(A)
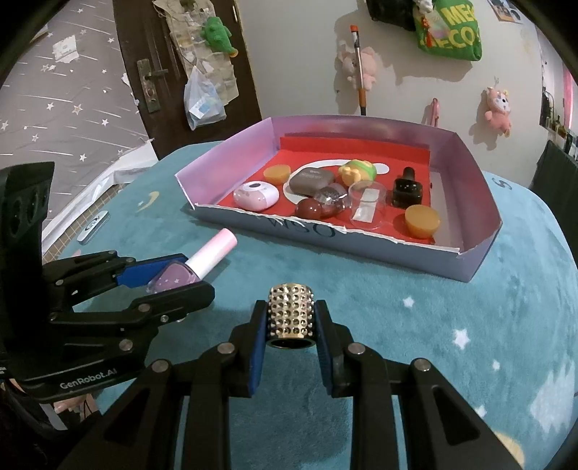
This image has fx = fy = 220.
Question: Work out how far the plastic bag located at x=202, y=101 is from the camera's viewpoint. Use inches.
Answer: 29.7

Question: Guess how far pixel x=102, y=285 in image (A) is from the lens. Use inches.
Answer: 4.7

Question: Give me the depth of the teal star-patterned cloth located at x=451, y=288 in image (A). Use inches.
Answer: 5.8

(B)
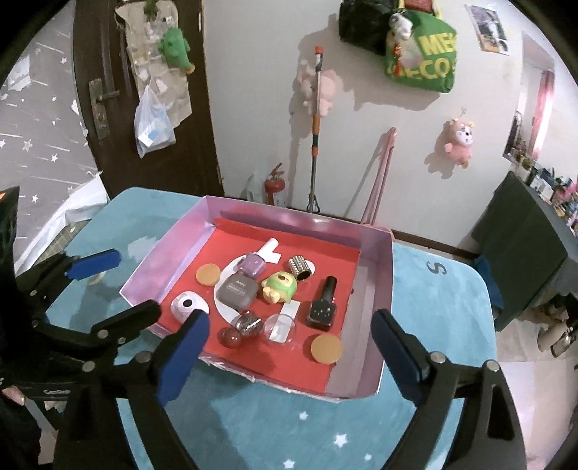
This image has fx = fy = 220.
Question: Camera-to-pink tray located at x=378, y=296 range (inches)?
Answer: 11.1

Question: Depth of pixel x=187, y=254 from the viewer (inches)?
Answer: 13.7

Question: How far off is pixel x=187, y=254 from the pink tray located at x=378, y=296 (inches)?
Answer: 12.1

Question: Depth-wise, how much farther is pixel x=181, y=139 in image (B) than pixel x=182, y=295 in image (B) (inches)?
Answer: 28.6

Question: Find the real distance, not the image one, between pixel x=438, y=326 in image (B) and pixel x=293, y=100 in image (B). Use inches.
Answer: 45.9

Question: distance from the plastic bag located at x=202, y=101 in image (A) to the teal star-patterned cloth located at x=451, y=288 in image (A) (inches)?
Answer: 41.3

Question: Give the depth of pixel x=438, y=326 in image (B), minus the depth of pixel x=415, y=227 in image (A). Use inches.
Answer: 3.3

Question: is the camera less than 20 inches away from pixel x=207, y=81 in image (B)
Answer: no

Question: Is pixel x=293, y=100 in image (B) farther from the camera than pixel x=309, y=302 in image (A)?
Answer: yes

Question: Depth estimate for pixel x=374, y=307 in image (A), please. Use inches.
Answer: 6.0

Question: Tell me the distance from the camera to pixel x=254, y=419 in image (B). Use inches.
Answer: 7.6

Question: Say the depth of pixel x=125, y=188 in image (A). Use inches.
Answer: 18.5

